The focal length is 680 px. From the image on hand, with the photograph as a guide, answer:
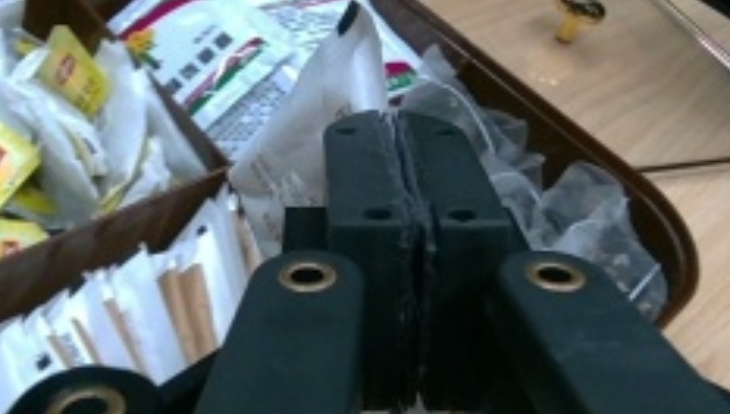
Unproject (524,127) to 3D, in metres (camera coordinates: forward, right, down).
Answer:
(0.281, 0.065, -0.033)

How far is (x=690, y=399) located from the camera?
0.197 feet

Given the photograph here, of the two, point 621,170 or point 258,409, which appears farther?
point 621,170

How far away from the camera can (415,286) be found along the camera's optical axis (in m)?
0.088

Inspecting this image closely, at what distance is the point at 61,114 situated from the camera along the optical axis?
22.2 cm

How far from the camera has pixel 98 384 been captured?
0.208 feet

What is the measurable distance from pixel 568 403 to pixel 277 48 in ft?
0.759

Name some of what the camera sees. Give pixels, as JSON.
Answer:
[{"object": "white sachet", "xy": [311, 108]}]

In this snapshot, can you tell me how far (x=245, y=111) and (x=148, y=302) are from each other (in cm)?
9.7

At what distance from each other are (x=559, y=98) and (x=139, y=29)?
0.240 meters

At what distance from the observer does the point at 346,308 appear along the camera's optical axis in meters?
0.072

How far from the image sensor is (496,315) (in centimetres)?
8.0

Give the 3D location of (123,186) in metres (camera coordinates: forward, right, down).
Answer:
(0.214, -0.077, -0.007)

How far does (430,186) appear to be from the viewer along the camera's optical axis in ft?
0.309

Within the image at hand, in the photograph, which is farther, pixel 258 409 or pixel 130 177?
pixel 130 177

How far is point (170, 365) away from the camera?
18.2 centimetres

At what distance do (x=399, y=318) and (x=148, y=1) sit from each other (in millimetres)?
249

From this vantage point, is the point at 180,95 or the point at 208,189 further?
the point at 180,95
